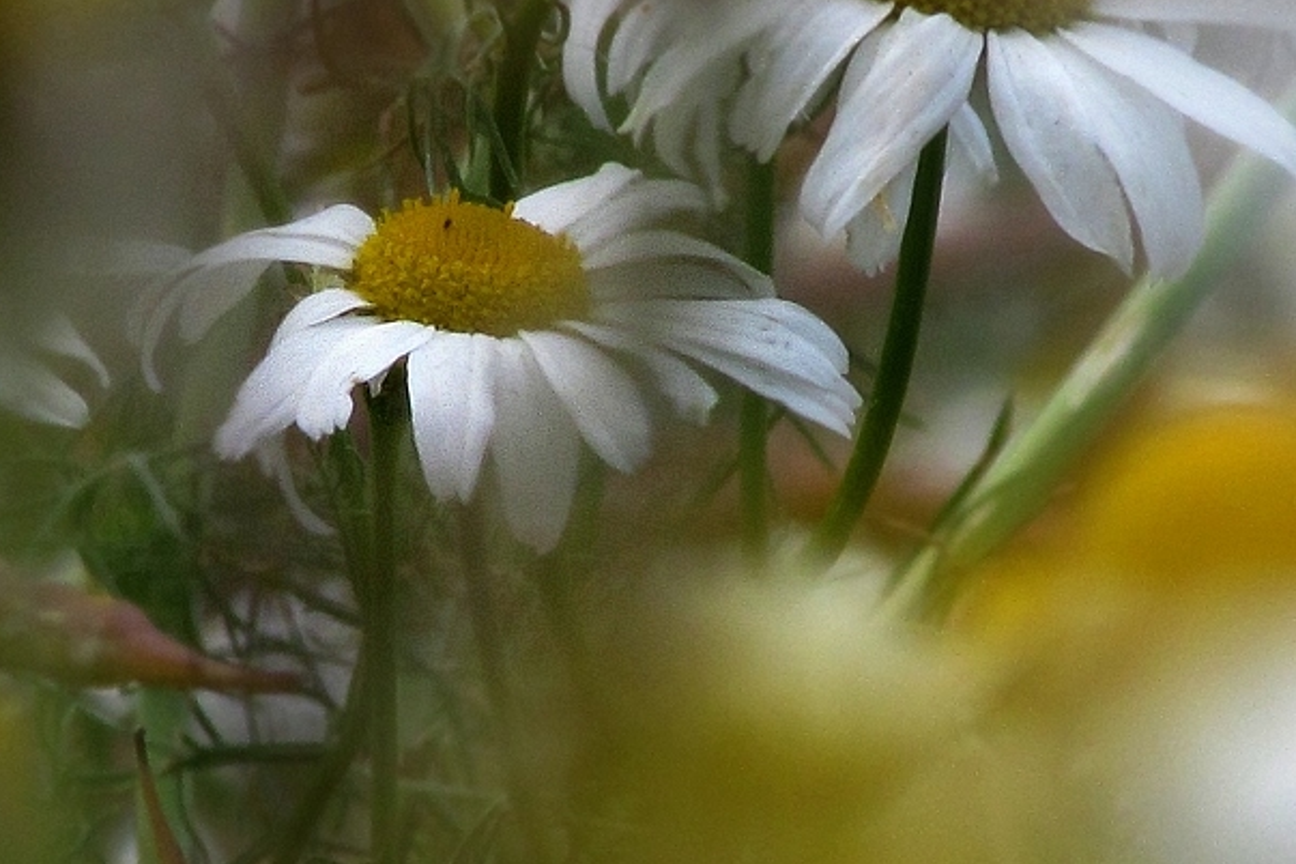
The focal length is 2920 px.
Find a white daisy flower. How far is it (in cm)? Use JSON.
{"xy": [510, 332], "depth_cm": 15.3}
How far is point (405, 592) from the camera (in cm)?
16.1
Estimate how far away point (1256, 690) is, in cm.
15.2
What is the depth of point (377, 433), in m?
0.154
